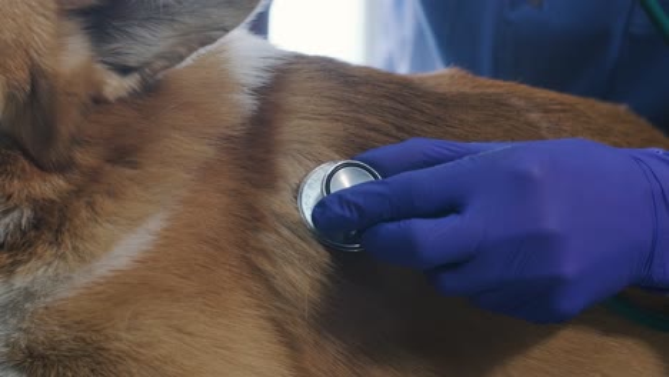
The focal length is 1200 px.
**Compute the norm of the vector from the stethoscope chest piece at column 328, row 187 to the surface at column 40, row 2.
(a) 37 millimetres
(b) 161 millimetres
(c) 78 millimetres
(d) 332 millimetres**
(b)

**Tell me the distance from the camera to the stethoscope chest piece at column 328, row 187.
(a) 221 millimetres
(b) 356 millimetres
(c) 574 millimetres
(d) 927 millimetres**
(c)

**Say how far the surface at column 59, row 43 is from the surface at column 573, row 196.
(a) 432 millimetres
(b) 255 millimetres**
(b)

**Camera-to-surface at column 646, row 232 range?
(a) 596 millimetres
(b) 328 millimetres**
(a)

